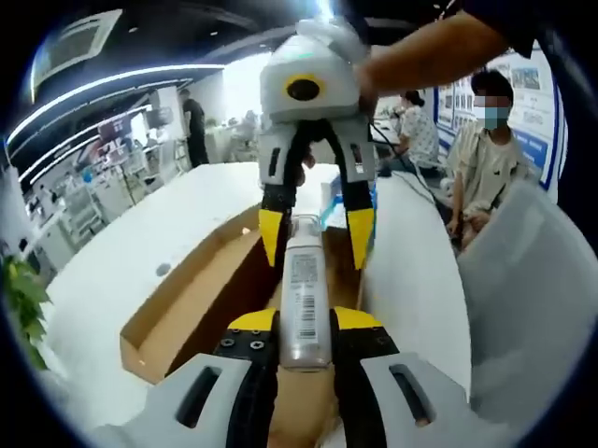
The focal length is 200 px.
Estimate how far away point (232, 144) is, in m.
3.83
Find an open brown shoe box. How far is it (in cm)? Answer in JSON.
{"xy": [192, 294], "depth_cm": 25.4}
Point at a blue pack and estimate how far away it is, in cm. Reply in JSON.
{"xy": [329, 196], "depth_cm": 51.4}
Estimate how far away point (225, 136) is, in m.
3.69
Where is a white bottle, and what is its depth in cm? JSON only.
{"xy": [304, 289], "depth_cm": 10.7}
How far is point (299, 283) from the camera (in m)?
0.11
